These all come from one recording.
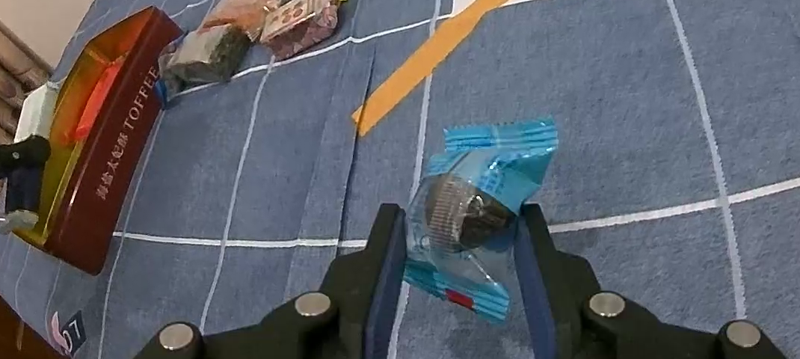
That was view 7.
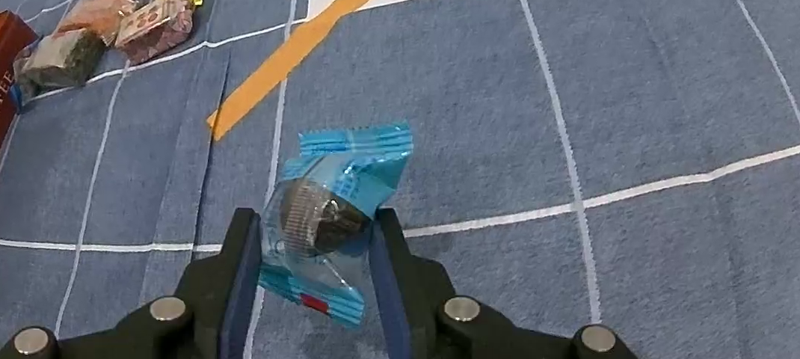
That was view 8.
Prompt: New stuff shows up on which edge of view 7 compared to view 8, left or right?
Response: Left.

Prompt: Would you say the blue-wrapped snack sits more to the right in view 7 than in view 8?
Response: Yes.

